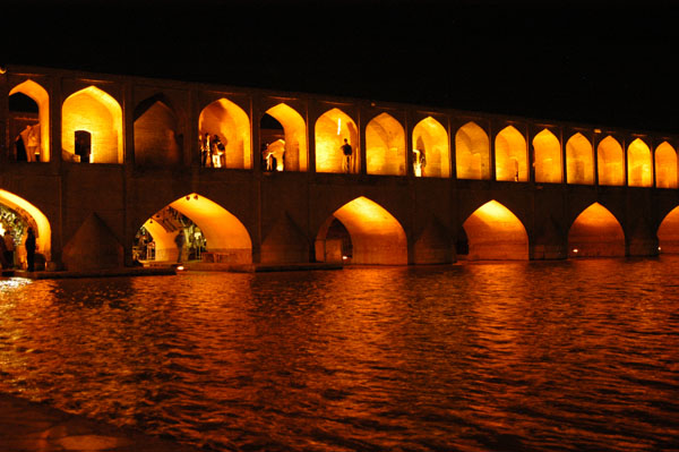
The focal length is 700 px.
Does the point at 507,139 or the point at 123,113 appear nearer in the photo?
the point at 123,113

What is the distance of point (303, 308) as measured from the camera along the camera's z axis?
8500 mm

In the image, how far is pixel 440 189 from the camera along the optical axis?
2403 centimetres

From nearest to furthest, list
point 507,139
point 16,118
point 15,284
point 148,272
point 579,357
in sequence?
point 579,357
point 15,284
point 148,272
point 16,118
point 507,139

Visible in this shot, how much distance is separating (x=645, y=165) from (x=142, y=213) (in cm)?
2160

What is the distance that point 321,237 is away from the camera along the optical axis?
26422mm

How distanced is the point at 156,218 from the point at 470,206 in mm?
12373

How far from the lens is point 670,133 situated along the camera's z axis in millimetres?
30438

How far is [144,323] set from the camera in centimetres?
720

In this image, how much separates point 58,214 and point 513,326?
14673 millimetres

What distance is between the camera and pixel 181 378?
14.5 feet

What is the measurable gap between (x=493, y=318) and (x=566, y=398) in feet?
11.1

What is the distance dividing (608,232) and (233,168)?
52.8 feet

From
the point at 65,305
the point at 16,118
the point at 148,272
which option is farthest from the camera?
the point at 16,118

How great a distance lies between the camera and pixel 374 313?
780cm

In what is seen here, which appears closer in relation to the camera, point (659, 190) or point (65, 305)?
point (65, 305)

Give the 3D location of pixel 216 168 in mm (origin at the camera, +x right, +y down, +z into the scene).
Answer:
(-3557, -1672, 20344)

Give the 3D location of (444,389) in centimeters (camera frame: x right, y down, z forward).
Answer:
(60, 93, 403)

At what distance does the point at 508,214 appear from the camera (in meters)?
25.9

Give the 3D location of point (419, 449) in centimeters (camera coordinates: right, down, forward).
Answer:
(33, 93, 293)

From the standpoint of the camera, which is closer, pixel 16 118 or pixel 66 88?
pixel 66 88

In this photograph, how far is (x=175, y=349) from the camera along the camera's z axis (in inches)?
217

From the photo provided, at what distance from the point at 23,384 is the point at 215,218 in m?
17.5
